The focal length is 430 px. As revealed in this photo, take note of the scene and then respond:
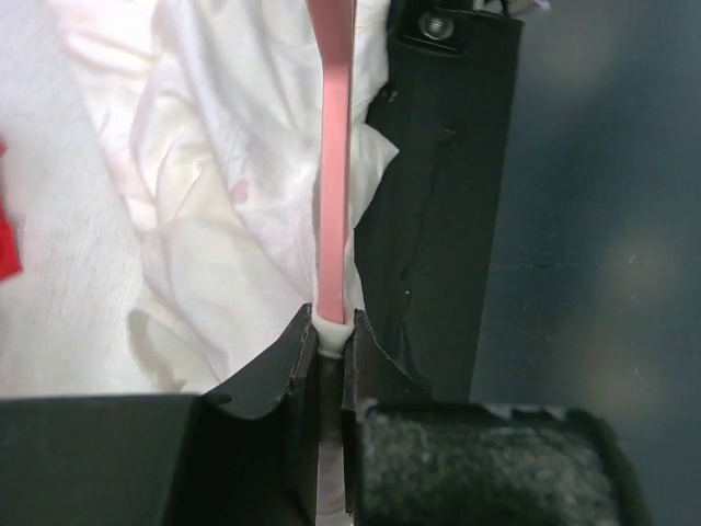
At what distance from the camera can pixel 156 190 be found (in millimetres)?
290

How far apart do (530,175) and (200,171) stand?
0.29 metres

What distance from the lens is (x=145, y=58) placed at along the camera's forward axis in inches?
13.87

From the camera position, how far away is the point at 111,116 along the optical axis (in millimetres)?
353

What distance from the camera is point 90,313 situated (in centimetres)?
34.1

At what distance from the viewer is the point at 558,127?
414 millimetres

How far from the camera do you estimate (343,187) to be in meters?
0.11

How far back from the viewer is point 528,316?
385 millimetres

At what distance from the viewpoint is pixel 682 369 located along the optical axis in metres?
0.40

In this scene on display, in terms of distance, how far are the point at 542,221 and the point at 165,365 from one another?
1.157ft

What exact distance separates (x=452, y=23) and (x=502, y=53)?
5.6cm

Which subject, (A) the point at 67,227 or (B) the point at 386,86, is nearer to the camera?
(A) the point at 67,227

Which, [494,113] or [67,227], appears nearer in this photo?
[67,227]

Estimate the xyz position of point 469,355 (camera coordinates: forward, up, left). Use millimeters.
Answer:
(373, -76, -105)

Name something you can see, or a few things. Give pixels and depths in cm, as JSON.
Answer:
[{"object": "pink bar", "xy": [332, 164], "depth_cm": 11.3}]

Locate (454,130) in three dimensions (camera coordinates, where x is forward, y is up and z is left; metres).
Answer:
(0.399, 0.127, -0.098)

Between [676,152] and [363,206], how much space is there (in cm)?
32.9
